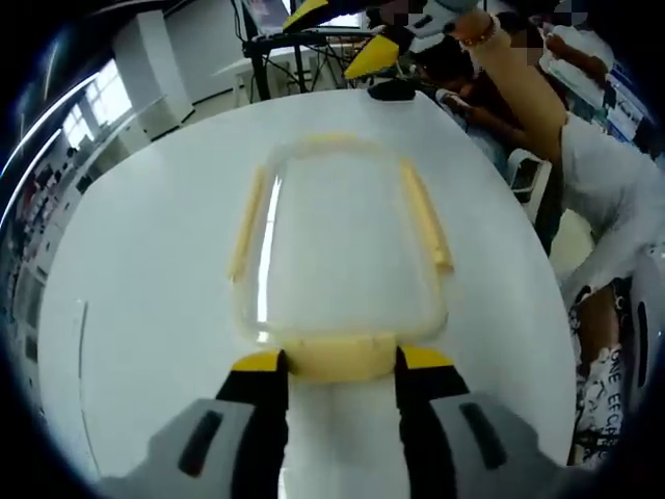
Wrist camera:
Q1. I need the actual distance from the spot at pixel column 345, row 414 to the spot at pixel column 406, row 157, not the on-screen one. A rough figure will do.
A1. 24 centimetres

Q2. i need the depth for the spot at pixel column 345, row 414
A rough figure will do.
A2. 10 centimetres

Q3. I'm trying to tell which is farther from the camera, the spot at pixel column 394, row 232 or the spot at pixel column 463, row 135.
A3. the spot at pixel column 463, row 135

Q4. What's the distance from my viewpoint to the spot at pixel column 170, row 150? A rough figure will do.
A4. 31 centimetres

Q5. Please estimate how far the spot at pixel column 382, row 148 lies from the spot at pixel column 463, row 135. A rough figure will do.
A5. 14 centimetres

